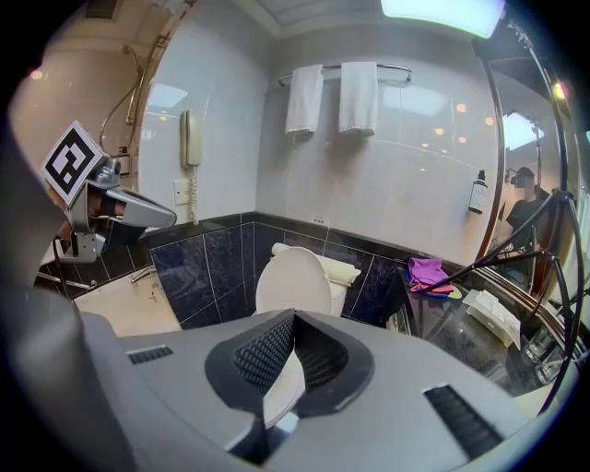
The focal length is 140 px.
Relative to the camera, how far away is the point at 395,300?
45.5cm

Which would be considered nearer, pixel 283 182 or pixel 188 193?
pixel 188 193

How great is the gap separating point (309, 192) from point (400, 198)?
39.6 cm

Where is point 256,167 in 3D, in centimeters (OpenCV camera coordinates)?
(-22.4, -42.1, 73.2)

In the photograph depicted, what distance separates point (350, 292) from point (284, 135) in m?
0.880

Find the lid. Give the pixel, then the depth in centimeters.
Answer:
(293,277), 55.4 centimeters

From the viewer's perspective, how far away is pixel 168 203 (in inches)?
15.54

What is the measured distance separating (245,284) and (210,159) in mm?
788

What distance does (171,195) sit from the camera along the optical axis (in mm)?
396

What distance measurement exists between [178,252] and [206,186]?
29.8 centimetres

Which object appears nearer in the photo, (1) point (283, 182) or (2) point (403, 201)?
(2) point (403, 201)

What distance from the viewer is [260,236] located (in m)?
0.861

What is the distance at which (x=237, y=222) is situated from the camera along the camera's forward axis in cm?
72.9

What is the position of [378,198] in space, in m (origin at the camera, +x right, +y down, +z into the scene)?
(0.336, -0.170, 0.505)

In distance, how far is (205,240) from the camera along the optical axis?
578mm

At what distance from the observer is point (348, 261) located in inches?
25.16

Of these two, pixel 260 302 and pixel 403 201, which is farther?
pixel 260 302

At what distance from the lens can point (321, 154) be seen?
559 mm
